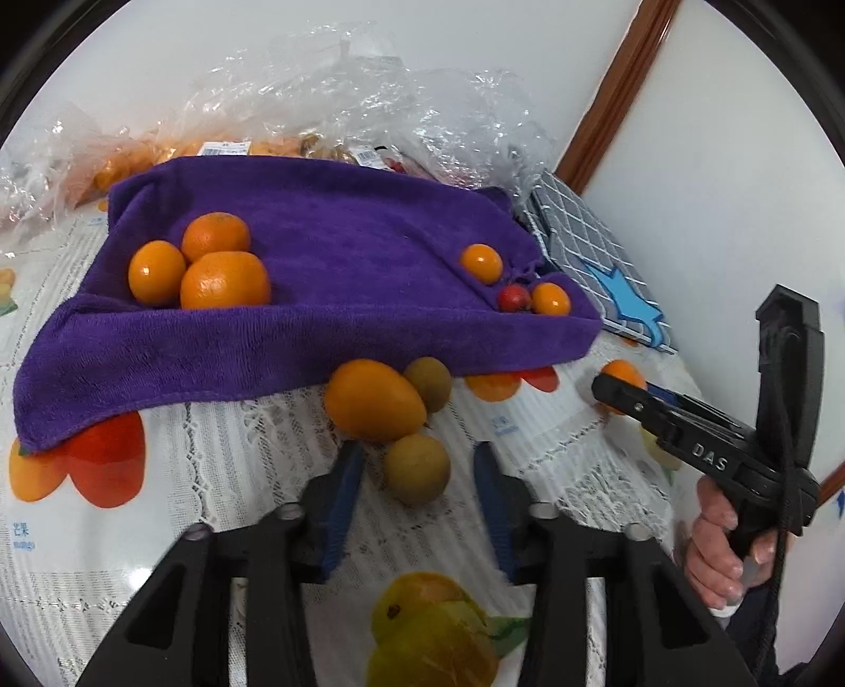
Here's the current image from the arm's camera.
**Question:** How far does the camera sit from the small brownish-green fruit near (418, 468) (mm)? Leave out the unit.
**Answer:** 113

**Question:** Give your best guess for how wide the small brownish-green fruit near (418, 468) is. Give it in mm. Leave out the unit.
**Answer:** 26

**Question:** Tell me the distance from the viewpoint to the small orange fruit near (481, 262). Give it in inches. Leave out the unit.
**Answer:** 9.1

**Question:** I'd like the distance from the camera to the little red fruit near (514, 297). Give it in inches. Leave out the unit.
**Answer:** 8.4

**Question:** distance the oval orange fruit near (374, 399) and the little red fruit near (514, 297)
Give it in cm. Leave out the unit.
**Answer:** 13.9

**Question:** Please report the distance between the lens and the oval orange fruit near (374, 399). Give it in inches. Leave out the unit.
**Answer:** 4.7

